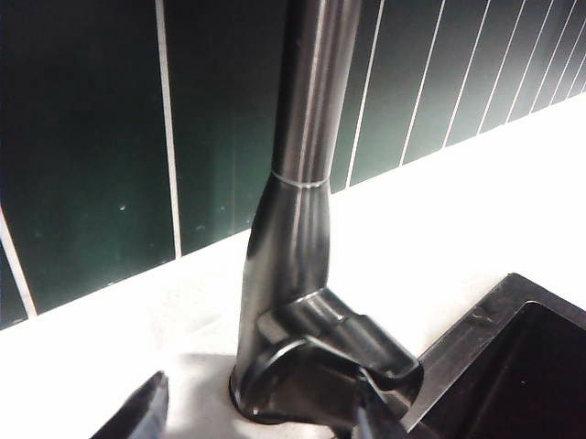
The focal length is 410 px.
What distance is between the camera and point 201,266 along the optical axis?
0.260 meters

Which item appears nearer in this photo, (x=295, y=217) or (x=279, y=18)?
(x=295, y=217)

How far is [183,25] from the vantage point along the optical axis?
7.40 inches

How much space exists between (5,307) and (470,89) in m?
0.424

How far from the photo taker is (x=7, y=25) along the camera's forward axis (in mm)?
144

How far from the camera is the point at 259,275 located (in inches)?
7.37

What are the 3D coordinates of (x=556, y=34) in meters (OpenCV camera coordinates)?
(0.321, -0.234, 0.523)

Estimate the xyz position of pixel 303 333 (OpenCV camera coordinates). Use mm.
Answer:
(1, 49, 179)

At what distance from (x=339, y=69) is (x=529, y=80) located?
1.628 ft

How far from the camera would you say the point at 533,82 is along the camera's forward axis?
54.7 cm

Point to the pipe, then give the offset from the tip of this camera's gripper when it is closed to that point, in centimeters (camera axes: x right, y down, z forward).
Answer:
(307, 120), offset (1.2, -7.4, 5.6)

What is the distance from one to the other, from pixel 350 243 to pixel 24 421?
26.0cm

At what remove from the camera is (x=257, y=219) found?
0.182 metres

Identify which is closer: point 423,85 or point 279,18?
point 279,18

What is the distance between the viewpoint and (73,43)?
0.528ft

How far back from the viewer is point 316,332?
0.176 metres

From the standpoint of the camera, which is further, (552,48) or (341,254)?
(552,48)

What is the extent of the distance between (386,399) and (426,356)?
138mm

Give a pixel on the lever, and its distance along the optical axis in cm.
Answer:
[348, 339], 16.9 cm
